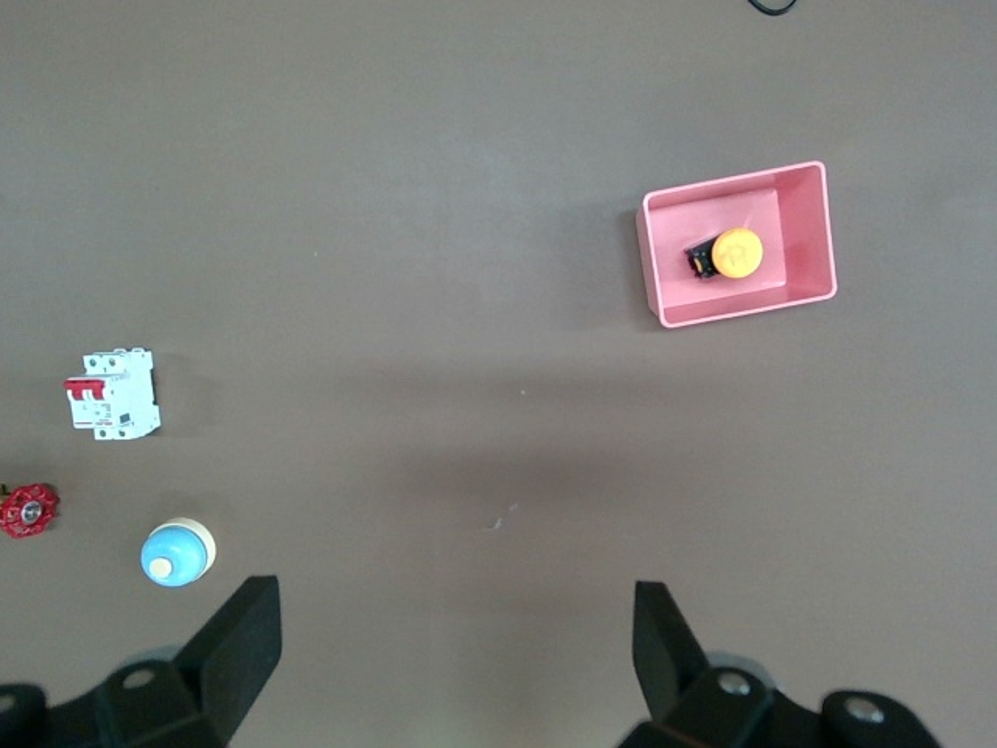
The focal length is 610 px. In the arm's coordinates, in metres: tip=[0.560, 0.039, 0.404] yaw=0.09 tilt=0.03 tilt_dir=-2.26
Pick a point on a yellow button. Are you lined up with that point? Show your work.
Yellow button: pixel (739, 250)
Going straight down, the gripper lands at: (495, 380)
Error right in the image: about 0.194 m
Error up in the image: about 0.111 m
Image right, in the arm's axes = (cos(yaw), sin(yaw)) = (cos(0.09), sin(0.09)) = (0.996, 0.090)
Image up, in the arm's axes = (-sin(yaw), cos(yaw)) = (-0.090, 0.996)
Move = error right * image right + error up * image up = 0.194 * (0.996, 0.090) + 0.111 * (-0.090, 0.996) = (0.183, 0.128) m
Target = tip + move = (0.560, 0.039) + (0.183, 0.128) = (0.743, 0.167) m
Distance to move = sqrt(0.183^2 + 0.128^2) = 0.223 m
Lined up (within 0.02 m)? 0.223 >= 0.02, so no
